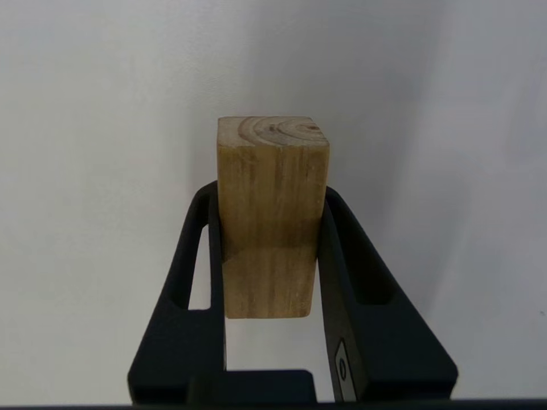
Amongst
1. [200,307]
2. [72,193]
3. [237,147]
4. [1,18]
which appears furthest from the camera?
[200,307]

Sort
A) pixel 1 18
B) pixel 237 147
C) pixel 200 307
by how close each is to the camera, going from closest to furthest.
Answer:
pixel 237 147 < pixel 1 18 < pixel 200 307

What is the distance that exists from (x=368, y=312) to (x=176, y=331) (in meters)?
0.039

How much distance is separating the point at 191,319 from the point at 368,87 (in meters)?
0.101

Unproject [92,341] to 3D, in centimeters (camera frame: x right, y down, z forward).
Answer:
(-9.1, 6.9, 17.5)

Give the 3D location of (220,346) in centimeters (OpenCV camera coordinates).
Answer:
(-1.0, 2.6, 6.7)

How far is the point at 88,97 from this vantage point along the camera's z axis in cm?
13.1

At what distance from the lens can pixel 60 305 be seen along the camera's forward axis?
6.56 inches

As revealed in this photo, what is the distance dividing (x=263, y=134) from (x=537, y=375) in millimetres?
186

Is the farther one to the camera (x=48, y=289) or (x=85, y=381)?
(x=85, y=381)

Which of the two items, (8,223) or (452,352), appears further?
(452,352)

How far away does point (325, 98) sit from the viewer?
0.134 m

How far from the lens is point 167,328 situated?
70 mm

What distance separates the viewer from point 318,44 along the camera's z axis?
0.417 ft

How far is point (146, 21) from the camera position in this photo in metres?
0.122

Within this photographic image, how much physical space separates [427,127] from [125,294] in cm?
14.5

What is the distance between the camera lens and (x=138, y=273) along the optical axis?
16.0 centimetres

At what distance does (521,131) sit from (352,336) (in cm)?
11.4

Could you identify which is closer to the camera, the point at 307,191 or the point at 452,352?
the point at 307,191

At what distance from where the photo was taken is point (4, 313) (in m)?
0.168

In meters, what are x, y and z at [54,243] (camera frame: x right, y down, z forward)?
(-0.097, 0.017, 0.154)

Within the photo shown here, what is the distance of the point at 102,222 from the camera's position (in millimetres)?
150

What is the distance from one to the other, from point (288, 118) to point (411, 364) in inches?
3.04
